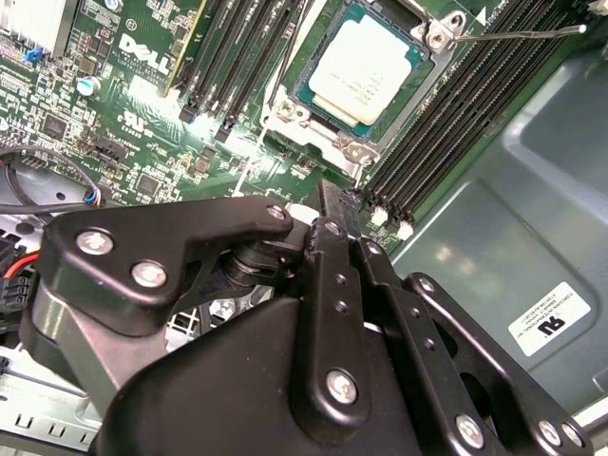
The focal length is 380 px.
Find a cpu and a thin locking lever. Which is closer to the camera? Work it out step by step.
Cpu: at (366, 66), depth ~ 19.2 cm
Thin locking lever: at (517, 34), depth ~ 14.9 cm
Depths: 14.9 < 19.2
Closer: thin locking lever
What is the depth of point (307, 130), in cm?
20.9
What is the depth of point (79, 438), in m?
0.233
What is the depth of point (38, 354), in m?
0.075
